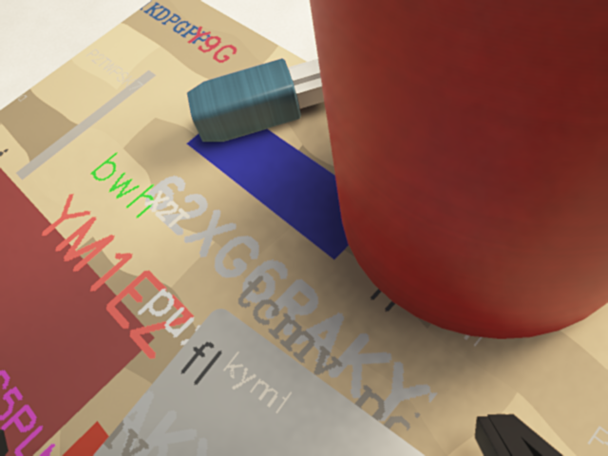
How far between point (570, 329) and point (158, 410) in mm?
98

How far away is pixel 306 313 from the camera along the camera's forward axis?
0.126 meters

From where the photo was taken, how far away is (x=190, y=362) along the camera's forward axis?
0.123m

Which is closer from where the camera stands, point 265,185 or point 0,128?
point 265,185

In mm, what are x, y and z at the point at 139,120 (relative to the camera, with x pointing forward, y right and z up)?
(167, -55, 36)

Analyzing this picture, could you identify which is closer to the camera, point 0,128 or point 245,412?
point 245,412

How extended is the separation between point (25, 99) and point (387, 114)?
0.163m

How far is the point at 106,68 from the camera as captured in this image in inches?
7.17

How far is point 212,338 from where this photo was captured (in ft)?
0.411

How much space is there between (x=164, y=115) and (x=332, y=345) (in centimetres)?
9.7

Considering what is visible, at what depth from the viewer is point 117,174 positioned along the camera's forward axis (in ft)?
0.515

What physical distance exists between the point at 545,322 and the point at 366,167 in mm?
56

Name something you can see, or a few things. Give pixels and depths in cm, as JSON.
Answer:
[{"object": "plug", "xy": [254, 99], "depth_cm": 14.5}, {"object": "mug", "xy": [472, 156], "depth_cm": 6.3}]

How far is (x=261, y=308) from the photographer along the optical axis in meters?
0.128

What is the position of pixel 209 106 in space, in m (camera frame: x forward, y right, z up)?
(0.145, -0.028, 0.035)

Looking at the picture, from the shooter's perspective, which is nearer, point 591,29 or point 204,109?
point 591,29

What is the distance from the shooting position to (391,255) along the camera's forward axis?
0.335ft

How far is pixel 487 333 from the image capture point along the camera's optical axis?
11.4 centimetres
